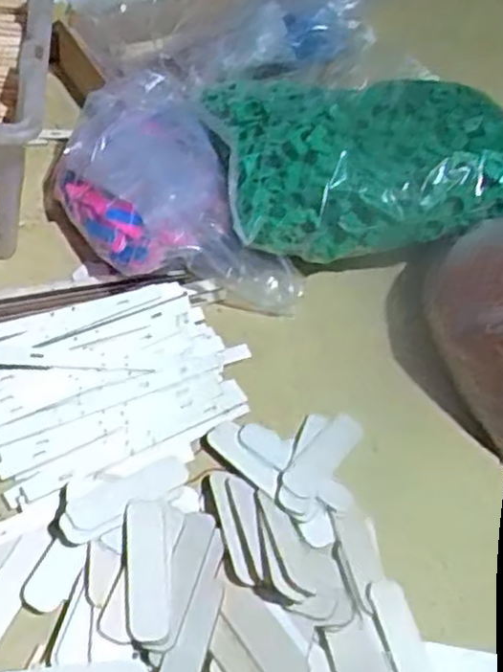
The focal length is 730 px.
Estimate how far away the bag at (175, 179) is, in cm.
69.5
